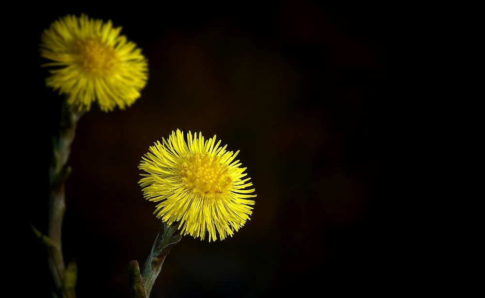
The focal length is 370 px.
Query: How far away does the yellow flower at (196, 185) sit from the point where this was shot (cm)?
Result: 7.3
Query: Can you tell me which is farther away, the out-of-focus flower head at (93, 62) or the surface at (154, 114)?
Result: surface at (154, 114)
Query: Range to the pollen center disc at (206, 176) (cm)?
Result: 7.2
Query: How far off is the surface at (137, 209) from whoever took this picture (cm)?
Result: 9.4
